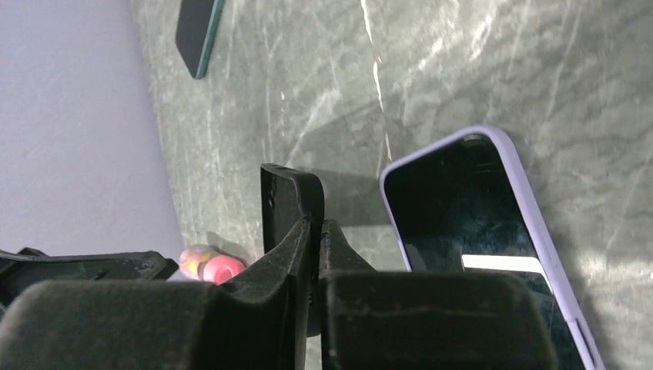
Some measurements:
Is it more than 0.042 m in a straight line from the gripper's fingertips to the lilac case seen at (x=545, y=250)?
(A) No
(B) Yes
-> (B) Yes
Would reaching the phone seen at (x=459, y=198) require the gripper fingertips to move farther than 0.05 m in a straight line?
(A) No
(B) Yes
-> (B) Yes
